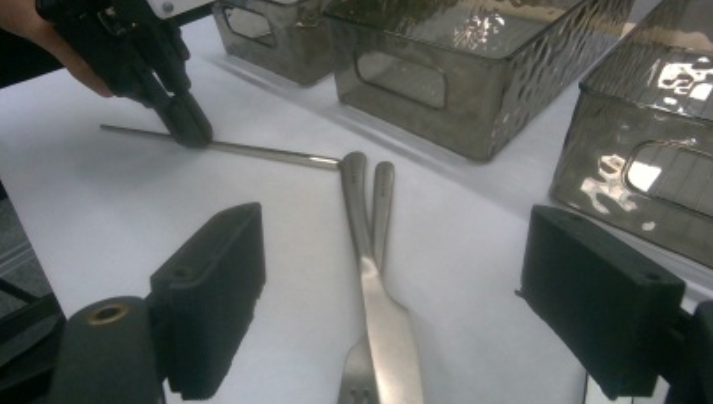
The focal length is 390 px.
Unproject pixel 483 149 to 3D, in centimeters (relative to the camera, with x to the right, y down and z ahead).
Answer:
(8.6, -3.5, 25.9)

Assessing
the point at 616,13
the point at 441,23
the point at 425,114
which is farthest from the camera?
the point at 441,23

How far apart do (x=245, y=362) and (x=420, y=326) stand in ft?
0.284

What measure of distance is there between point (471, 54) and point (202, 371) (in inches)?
8.32

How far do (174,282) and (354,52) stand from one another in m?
0.260

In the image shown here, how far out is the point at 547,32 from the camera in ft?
0.775

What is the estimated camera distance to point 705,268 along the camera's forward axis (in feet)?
0.636

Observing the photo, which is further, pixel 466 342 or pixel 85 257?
pixel 85 257

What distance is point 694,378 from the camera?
61 millimetres

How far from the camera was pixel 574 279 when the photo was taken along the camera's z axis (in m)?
0.083

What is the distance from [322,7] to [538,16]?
0.828 feet

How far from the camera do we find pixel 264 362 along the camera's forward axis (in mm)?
184

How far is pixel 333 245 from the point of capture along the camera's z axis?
23.0cm

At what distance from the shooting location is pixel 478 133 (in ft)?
0.824

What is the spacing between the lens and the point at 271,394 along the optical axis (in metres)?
0.173

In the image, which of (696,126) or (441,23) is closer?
(696,126)

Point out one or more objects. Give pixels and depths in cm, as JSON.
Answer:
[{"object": "steel fork", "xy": [358, 371], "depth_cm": 17.1}, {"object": "rod", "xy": [268, 153], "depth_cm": 29.9}]

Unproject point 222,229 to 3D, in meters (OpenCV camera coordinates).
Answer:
(-0.029, 0.006, 0.082)
